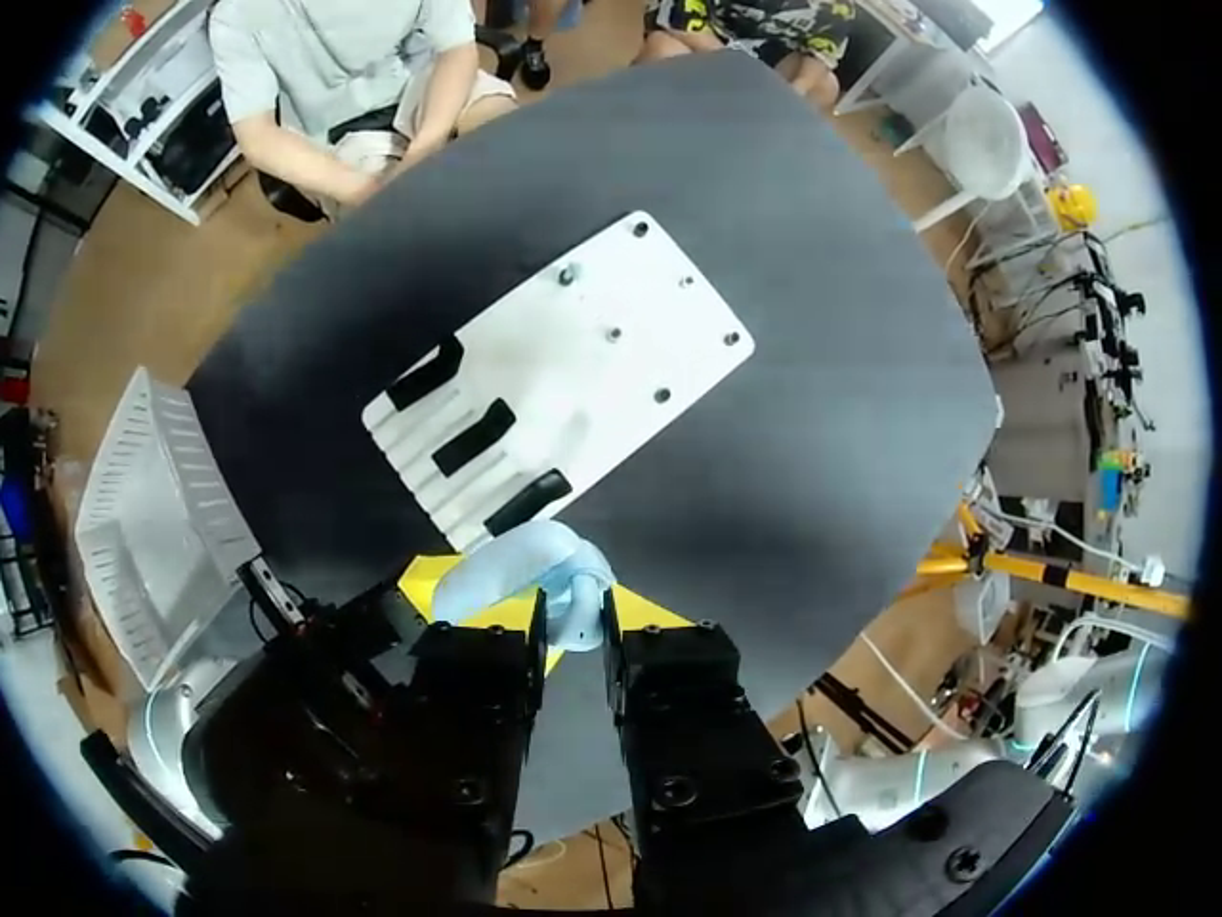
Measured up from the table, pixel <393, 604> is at 193 mm.
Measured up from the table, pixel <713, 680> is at 244 mm.
